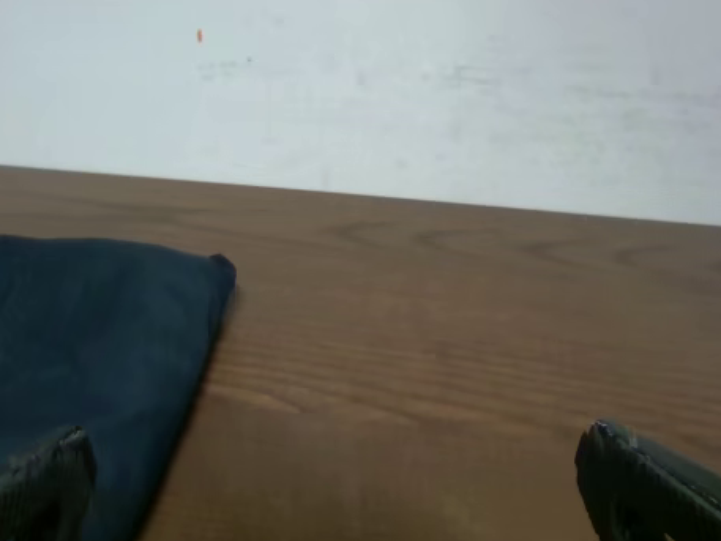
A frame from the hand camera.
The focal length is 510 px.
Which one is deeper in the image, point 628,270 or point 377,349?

point 628,270

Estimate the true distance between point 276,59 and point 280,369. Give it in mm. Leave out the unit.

354

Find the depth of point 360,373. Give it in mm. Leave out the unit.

356

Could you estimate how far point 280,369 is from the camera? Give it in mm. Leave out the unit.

352

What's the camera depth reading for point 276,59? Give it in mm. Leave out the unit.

544

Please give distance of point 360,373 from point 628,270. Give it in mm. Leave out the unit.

312

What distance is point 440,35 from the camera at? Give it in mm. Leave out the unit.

526

